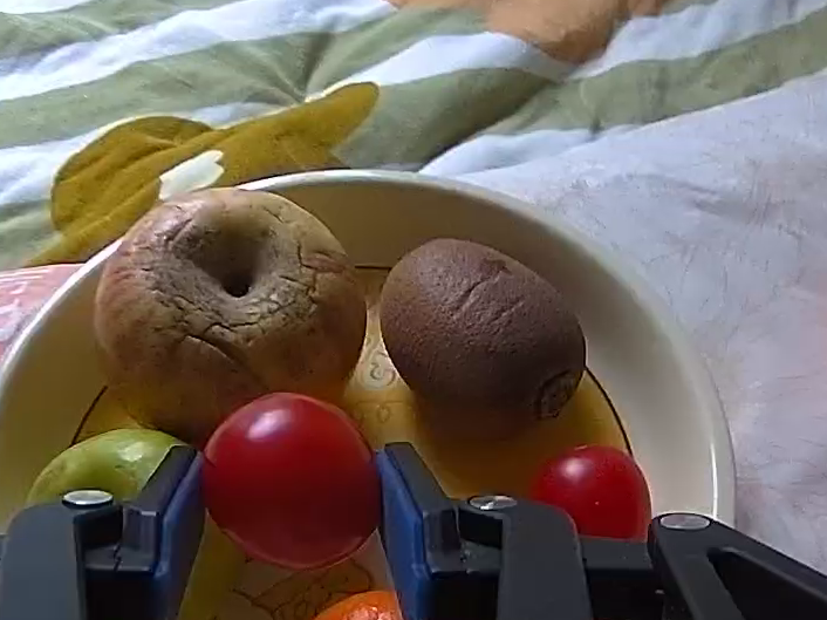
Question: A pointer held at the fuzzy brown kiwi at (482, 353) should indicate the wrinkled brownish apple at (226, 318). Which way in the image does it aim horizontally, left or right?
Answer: left

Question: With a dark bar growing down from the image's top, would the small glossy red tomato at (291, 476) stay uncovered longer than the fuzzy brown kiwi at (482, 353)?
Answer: yes

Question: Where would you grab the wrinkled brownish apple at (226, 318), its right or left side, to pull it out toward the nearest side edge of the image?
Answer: left

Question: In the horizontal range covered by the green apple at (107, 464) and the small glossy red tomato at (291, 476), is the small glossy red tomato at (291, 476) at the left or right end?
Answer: right

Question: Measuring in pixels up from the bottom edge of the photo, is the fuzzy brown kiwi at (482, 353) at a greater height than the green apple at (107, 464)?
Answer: yes

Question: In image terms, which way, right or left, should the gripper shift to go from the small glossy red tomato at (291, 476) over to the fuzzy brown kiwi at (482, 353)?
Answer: right

